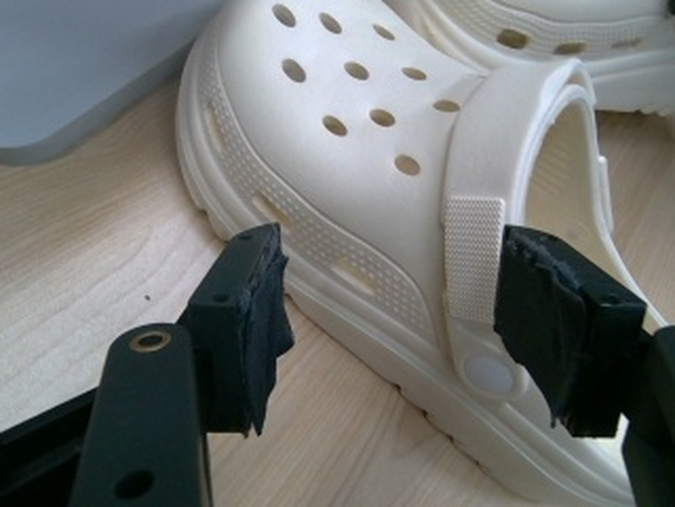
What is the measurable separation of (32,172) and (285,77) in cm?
10.3

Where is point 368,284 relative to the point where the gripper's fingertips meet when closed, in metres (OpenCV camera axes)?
(-0.002, 0.004, 0.042)

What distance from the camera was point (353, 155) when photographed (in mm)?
149

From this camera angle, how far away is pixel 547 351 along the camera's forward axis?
0.08 metres

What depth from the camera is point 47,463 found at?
0.06m

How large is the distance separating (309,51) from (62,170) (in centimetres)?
10.5

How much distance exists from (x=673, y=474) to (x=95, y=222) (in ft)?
0.60

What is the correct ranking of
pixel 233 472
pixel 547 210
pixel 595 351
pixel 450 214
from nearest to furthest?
1. pixel 595 351
2. pixel 450 214
3. pixel 233 472
4. pixel 547 210

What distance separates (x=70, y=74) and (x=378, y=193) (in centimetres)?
13.6

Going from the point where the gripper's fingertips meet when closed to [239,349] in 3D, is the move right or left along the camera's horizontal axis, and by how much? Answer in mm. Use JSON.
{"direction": "left", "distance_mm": 28}

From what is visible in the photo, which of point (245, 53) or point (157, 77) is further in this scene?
point (157, 77)

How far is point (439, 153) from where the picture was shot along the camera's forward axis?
14.3 centimetres

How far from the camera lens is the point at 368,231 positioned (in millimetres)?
144

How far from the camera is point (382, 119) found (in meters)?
0.16

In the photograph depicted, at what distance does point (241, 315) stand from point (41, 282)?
0.404 ft

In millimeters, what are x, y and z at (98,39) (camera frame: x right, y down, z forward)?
(-102, -91, 194)

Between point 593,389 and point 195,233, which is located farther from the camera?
point 195,233

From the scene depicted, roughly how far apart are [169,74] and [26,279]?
10.8cm

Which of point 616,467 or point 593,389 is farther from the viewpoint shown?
point 616,467

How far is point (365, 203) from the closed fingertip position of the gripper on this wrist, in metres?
0.04

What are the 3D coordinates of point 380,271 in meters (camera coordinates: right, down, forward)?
(0.014, 0.006, 0.149)

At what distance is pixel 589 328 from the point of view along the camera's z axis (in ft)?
0.24

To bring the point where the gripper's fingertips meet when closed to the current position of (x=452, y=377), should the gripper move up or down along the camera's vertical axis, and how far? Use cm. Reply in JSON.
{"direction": "down", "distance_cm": 3.6}

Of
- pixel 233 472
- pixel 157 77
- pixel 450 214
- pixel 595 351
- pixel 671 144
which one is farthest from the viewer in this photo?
pixel 671 144

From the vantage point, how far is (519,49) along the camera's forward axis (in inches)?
10.21

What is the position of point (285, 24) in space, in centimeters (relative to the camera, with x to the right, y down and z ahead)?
(-1.9, -8.7, 17.2)

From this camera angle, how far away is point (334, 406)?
17.8cm
